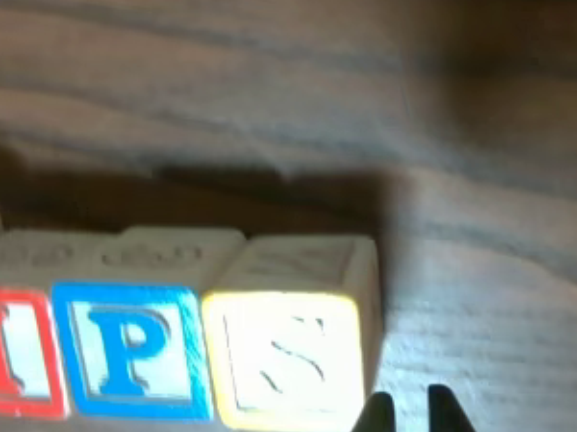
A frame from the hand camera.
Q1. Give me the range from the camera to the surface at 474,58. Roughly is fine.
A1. 12 centimetres

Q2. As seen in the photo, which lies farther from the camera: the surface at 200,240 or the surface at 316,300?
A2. the surface at 200,240

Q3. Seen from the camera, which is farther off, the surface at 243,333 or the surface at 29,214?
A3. the surface at 29,214

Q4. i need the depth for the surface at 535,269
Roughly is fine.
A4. 13 centimetres

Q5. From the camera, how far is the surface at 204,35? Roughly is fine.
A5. 14 centimetres

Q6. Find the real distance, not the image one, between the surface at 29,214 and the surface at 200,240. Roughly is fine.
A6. 5 centimetres

